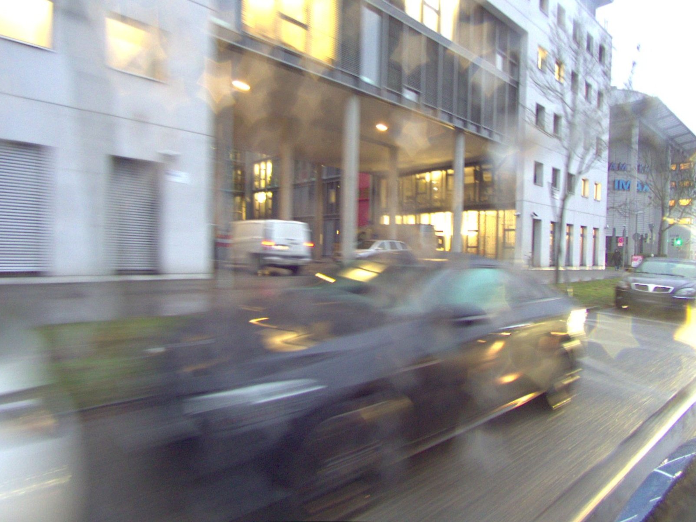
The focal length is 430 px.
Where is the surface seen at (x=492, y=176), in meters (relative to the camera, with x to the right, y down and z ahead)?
(9.67, -5.45, 29.55)

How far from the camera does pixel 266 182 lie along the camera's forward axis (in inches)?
1953

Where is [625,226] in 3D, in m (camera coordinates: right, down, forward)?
(36.58, -4.39, 59.38)

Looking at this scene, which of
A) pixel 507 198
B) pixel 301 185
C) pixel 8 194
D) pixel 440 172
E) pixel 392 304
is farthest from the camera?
pixel 301 185

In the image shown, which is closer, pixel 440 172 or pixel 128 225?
pixel 128 225

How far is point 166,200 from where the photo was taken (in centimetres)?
1154

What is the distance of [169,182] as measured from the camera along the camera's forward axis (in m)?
11.6

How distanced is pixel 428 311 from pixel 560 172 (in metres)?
29.0

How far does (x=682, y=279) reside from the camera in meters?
10.8

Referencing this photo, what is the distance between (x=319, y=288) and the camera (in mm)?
3721

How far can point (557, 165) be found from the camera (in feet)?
96.7

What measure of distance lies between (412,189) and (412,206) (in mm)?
1348

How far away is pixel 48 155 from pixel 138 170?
2.24 metres

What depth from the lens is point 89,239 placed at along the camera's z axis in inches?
403

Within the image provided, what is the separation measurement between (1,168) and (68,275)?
267 centimetres

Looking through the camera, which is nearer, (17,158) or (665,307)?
(17,158)

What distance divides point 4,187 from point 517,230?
986 inches

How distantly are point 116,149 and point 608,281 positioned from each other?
59.9 feet

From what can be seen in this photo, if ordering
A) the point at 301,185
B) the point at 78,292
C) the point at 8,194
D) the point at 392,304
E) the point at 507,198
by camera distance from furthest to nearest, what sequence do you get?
the point at 301,185, the point at 507,198, the point at 8,194, the point at 78,292, the point at 392,304

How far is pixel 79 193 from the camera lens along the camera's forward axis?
10.0m

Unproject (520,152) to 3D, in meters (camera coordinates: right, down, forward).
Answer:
(10.32, -6.24, 26.61)

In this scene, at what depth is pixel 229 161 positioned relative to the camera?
10248mm

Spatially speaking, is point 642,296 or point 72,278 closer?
point 72,278
